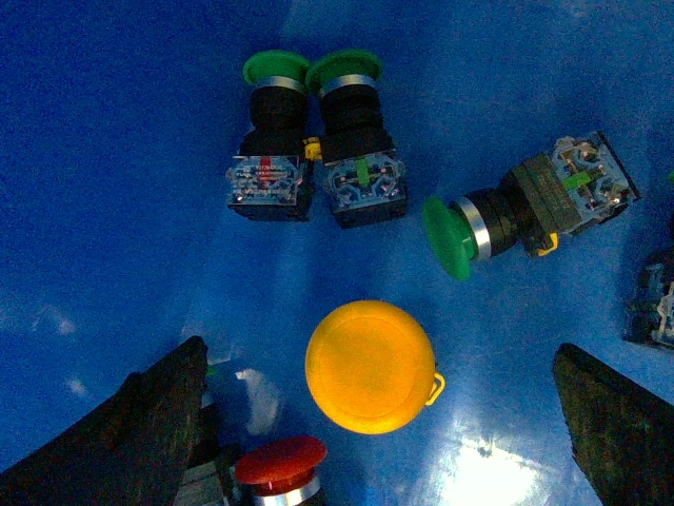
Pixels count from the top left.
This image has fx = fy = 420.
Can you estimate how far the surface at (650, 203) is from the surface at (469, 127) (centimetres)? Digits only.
8.8
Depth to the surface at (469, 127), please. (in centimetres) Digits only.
20.9
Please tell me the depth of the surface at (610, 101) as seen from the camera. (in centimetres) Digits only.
20.0
